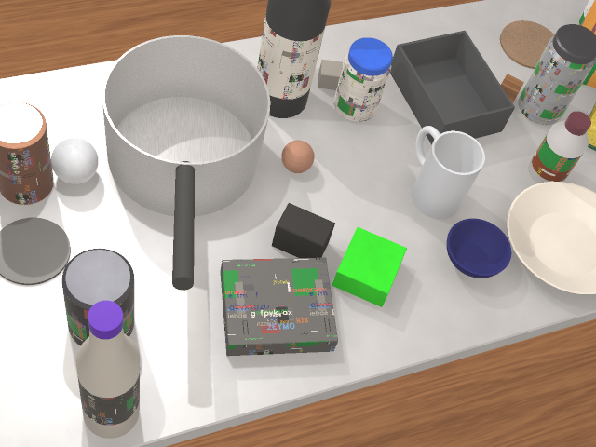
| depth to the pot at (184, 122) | 121 centimetres |
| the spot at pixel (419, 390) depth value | 188 centimetres |
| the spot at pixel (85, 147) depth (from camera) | 111 centimetres |
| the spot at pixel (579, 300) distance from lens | 116 centimetres |
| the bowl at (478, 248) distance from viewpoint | 117 centimetres |
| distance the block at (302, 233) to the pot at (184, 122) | 24 centimetres |
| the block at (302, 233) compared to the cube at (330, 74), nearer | the block |
